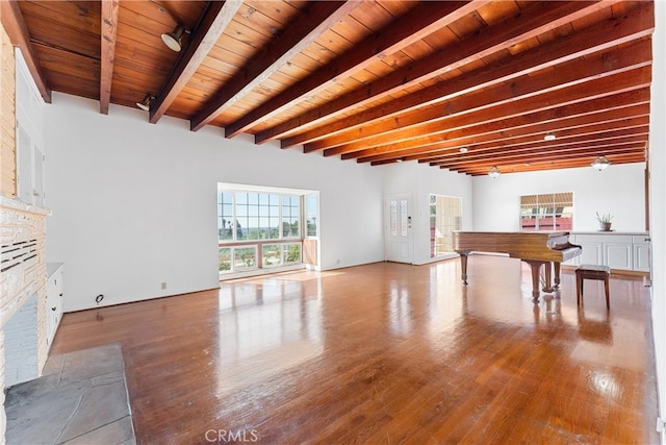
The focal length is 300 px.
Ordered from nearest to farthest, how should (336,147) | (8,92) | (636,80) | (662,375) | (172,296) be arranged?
(662,375)
(8,92)
(636,80)
(172,296)
(336,147)

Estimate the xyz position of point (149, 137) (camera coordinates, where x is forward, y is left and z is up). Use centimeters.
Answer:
(452, 278, 129)

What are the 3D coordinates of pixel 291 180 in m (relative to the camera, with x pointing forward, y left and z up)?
(6.25, 0.86, 0.87)

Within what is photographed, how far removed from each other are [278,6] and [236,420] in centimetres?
285

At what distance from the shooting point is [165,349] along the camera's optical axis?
9.17 ft

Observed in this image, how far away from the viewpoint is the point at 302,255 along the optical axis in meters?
7.37

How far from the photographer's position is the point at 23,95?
2711mm

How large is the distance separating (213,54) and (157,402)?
9.71 ft

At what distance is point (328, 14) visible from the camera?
2.07 m

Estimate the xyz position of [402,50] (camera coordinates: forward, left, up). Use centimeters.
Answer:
(283, -66, 163)

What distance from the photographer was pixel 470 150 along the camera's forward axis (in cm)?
634

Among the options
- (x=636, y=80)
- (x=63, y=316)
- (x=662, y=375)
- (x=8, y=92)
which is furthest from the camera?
(x=63, y=316)

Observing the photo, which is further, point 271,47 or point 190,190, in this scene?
point 190,190

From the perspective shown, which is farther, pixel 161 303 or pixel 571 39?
pixel 161 303

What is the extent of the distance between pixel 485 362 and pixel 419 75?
8.83ft

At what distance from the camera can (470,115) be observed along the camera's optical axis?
14.6ft

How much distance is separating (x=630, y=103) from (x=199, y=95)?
531 cm

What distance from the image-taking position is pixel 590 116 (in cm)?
426

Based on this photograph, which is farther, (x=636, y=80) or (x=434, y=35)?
(x=636, y=80)

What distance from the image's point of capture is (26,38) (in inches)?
100

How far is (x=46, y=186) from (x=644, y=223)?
37.9ft

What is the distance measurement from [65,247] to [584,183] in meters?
11.1

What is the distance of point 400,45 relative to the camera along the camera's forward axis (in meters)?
2.40
